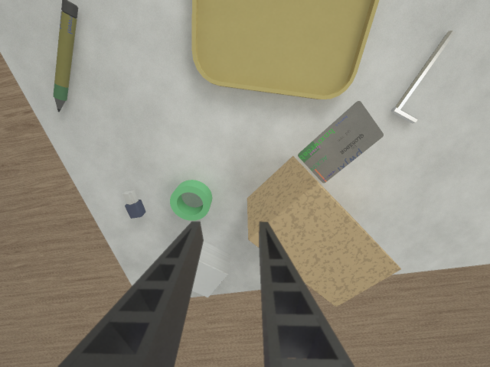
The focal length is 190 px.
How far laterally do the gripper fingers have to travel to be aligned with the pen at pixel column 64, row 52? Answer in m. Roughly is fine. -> 0.17 m left.
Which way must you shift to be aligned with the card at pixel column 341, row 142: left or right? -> Right, that's it.
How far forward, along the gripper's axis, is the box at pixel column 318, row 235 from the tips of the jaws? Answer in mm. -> Something like 54 mm.
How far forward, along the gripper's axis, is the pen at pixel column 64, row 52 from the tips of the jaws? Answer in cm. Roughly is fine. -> 14 cm more.
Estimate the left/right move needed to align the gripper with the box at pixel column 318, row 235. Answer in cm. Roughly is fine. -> Looks like 7 cm right.
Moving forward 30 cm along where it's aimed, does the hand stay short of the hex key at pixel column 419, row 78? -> nope
